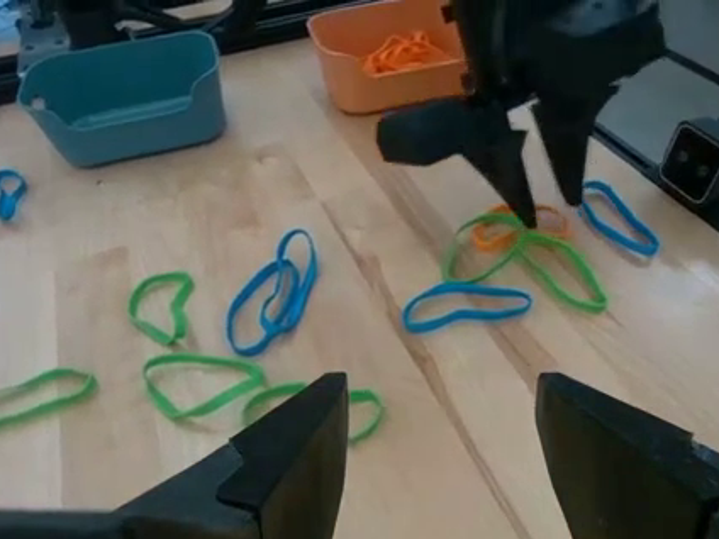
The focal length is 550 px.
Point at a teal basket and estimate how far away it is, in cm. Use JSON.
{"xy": [122, 100], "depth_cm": 50.3}
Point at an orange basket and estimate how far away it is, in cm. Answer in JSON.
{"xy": [351, 31], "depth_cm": 51.8}
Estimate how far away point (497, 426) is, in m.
0.277
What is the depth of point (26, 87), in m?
0.438
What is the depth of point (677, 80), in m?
2.215
